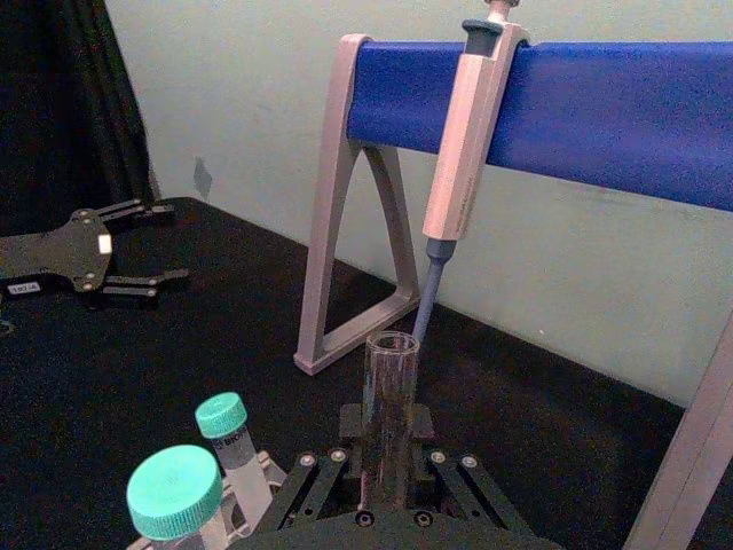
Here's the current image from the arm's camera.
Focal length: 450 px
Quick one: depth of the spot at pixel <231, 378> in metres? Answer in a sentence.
The spot at pixel <231, 378> sits 0.407 m from the camera.

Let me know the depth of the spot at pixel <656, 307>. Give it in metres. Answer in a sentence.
From where the picture was taken, the spot at pixel <656, 307> is about 0.355 m away.

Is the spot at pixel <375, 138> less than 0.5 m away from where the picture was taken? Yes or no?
yes

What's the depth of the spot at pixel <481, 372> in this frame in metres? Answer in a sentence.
The camera's distance to the spot at pixel <481, 372> comes out to 0.404 m.

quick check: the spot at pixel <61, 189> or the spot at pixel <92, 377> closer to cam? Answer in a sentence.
Depth-wise, of the spot at pixel <61, 189> and the spot at pixel <92, 377>, the nearer is the spot at pixel <92, 377>.

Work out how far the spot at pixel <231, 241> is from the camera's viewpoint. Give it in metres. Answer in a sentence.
From the viewpoint of this photo, the spot at pixel <231, 241> is 0.662 m away.

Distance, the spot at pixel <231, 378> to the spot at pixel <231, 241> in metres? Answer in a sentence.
The spot at pixel <231, 378> and the spot at pixel <231, 241> sit about 0.302 m from each other.

